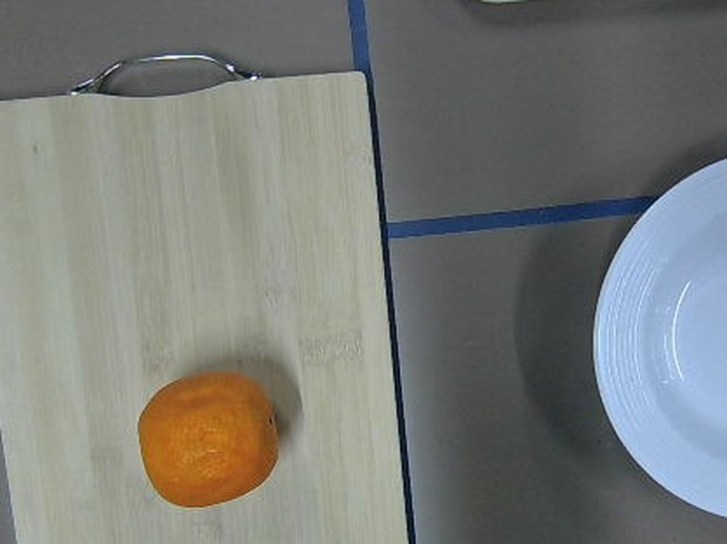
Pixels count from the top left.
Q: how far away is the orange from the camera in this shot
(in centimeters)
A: 43.6
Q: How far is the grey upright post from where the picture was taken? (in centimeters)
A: not in frame
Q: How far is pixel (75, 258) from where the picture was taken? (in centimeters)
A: 50.0
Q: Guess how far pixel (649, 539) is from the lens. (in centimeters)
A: 50.0
